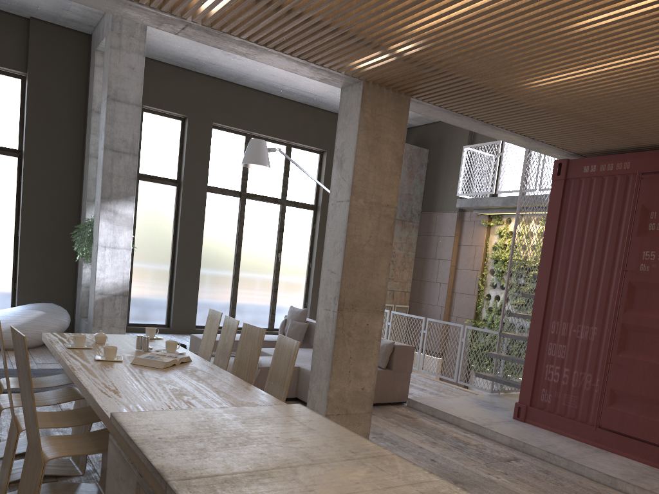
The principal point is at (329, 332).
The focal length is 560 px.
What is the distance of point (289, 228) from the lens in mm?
12724

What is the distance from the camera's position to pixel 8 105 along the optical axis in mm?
9328

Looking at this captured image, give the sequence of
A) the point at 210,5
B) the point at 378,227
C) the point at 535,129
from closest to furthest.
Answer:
the point at 210,5, the point at 378,227, the point at 535,129

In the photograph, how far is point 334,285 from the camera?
498cm

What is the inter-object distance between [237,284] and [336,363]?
7.56 metres

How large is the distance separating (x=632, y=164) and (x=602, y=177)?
13.2 inches

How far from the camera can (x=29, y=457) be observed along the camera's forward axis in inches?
123

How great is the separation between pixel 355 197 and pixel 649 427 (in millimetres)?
3664

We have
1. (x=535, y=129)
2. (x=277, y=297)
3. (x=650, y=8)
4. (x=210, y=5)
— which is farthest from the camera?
(x=277, y=297)

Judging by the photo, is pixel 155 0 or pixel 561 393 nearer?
pixel 155 0

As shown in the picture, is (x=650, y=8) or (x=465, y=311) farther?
(x=465, y=311)

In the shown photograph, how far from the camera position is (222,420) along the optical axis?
8.74ft

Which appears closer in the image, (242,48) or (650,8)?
(650,8)

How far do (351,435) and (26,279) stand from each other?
8793 millimetres

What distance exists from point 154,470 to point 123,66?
26.5 ft

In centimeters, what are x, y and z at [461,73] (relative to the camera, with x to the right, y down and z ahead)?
(100, -197, 430)

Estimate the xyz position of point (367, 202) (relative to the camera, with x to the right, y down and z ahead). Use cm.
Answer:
(33, -113, 492)

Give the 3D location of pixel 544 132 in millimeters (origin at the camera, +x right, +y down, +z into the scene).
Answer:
(2160, -2000, 5664)

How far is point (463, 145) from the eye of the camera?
11784mm

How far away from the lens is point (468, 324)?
11657 millimetres

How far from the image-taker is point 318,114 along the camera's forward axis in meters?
12.4

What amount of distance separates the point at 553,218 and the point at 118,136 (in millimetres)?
6279

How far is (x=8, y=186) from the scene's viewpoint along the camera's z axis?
31.2 ft
